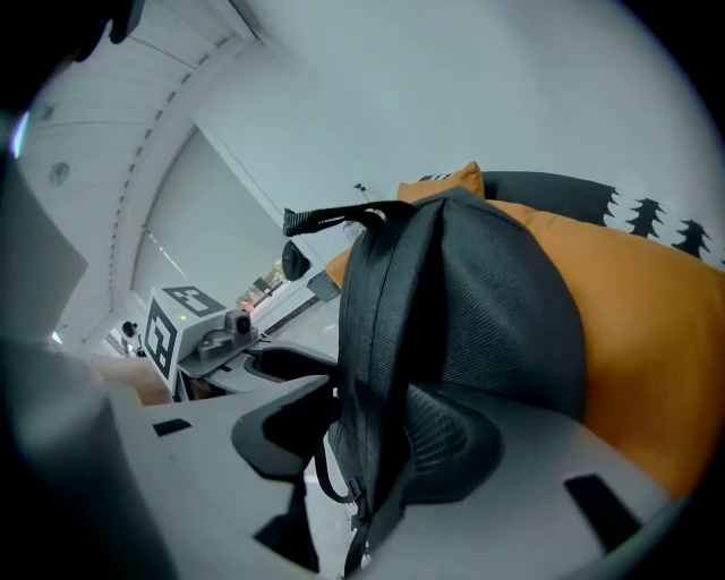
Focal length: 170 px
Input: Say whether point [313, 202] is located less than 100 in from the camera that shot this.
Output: yep
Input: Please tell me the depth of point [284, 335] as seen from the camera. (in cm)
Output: Somewhere near 229.0 cm.
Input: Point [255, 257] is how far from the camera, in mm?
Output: Looks like 2180 mm.
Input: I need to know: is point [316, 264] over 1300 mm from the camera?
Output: yep
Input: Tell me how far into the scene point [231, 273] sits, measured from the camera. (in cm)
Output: Roughly 225.9 cm.
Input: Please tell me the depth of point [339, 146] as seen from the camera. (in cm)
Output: It's 137.7 cm away.
